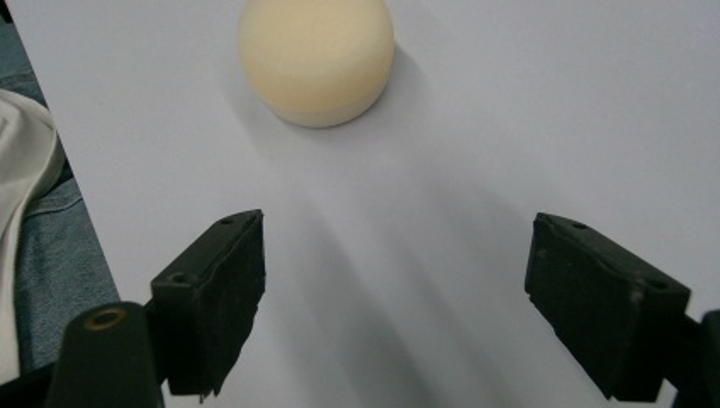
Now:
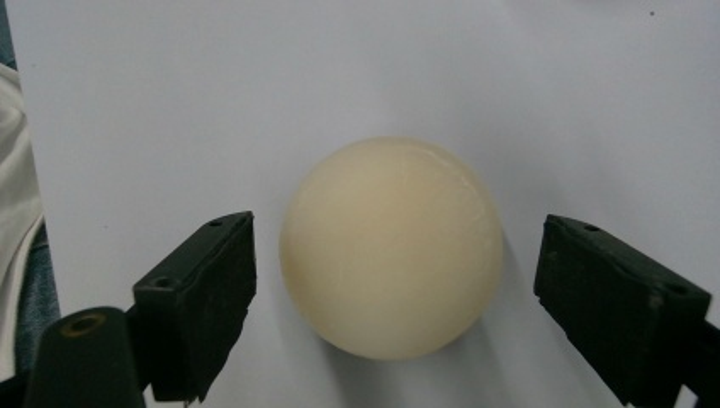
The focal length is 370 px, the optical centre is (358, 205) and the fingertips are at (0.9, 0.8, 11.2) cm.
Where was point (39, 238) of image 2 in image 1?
[29, 209]
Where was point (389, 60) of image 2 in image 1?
out of view
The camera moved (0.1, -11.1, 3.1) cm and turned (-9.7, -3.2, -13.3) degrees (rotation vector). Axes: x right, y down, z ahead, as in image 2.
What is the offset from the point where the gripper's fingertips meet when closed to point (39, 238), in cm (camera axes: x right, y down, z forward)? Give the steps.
In image 1: (29, 209)
Lens distortion: small
Corrected for the turn = (29, 209) rotated by (9.7, 3.2, 13.3) degrees = (70, 75)
Disparity in y = 75 - 238 = -163 px
Pixels from centre = 75 - 205 = -130 px
Depth = (focal length × move down - pixels from centre × move ahead) / disparity = (370 × (-11.1) - (-130) × 3.1) / (-163) = (-4107 - (-403)) / (-163) = -3704 / (-163) = 22.7 cm
Right of the camera ≈ -19.8 cm
Down from the camera ≈ 2.1 cm
From the fingertips = (right, down, depth) - fingertips = (-19.8, 2.1, 22.7) - (0.9, 0.8, 11.2) = (-20.7, 1.3, 11.5) cm
Would the fingertips close on that exact spot? no
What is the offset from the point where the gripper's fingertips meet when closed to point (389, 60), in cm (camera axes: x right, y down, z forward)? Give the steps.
In image 1: out of view, so can't triangulate
Estimated depth ≈ 15.3 cm
Right of the camera = (x - centre x) × depth / focal length = (389 - 358) × 15.3 / 370 = 1.3 cm
Down from the camera = (y - centre y) × depth / focal length = (60 - 205) × 15.3 / 370 = -6.0 cm
From the fingertips = (right, down, depth) - fingertips = (1.3, -6.0, 15.3) - (0.9, 0.8, 11.2) = (0.4, -6.8, 4.1) cm
Would the fingertips close on that exact spot? no
